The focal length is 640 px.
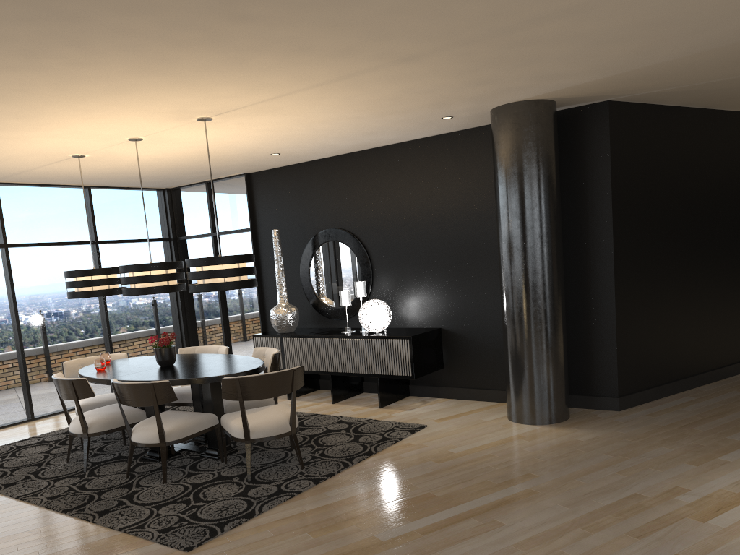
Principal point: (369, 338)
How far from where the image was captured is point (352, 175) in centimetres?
713

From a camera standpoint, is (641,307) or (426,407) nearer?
(641,307)

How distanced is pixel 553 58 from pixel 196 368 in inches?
141

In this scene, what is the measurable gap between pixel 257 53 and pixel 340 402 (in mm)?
4246

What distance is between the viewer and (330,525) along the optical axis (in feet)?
12.7

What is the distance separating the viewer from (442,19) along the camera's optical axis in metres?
3.22

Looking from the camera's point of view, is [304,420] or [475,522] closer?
[475,522]

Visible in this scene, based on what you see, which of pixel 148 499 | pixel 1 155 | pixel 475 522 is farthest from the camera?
pixel 1 155

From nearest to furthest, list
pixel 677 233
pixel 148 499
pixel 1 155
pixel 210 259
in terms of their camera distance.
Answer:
pixel 148 499 < pixel 210 259 < pixel 1 155 < pixel 677 233

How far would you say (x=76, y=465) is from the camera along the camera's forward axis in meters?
5.46

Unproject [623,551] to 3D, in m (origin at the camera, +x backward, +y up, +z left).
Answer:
(-3.24, -1.08, -1.28)

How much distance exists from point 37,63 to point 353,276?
14.2 ft

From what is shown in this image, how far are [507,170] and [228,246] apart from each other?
432cm

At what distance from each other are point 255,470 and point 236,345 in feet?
12.9

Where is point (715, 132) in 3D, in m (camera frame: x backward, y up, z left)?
(-6.33, 2.05, -3.43)

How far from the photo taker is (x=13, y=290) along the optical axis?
286 inches

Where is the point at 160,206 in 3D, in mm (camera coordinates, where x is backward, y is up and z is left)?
(-8864, 1838, 2907)

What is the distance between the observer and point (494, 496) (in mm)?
4091

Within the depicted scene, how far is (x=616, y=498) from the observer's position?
12.8 feet

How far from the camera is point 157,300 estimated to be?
883 centimetres

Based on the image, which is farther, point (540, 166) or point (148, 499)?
point (540, 166)

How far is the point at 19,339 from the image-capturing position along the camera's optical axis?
7.31m

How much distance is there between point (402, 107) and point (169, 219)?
15.9 ft
